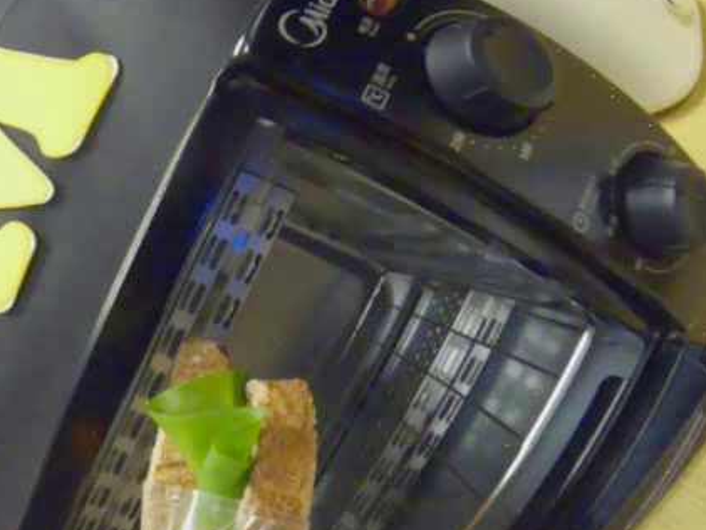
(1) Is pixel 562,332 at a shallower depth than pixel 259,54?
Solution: No.
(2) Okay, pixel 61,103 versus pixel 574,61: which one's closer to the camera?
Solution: Pixel 574,61.
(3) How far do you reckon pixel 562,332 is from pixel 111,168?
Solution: 49.0 centimetres.
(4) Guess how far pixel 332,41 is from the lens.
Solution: 12.1 centimetres.
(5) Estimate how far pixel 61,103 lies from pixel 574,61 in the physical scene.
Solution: 54.4 centimetres.
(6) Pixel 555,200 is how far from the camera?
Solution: 14.2 centimetres.
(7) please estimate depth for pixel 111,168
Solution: 52.8 centimetres.
